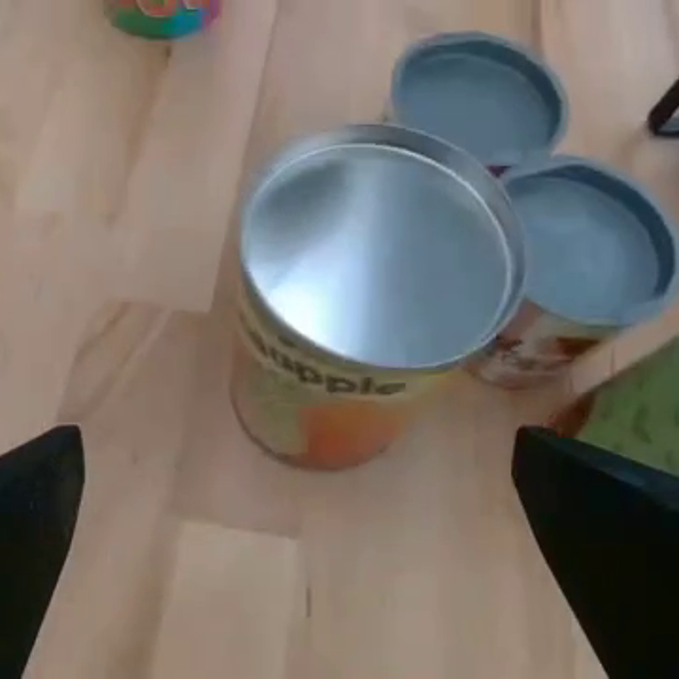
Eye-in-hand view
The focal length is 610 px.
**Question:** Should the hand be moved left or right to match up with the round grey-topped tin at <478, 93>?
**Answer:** right

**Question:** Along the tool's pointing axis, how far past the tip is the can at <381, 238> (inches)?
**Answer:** 1.9 in

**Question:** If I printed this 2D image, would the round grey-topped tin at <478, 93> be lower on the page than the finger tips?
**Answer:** no

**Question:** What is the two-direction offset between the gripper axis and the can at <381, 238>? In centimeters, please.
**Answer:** right: 2.0 cm and up: 2.8 cm

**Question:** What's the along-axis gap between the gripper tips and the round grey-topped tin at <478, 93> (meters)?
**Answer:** 0.151 m

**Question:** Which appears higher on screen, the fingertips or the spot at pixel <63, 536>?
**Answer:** the fingertips

